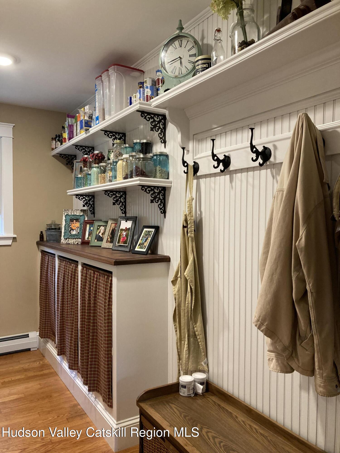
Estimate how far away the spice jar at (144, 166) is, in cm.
221.6
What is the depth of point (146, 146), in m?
2.372
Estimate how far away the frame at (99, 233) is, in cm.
319.1
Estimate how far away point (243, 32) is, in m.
1.483
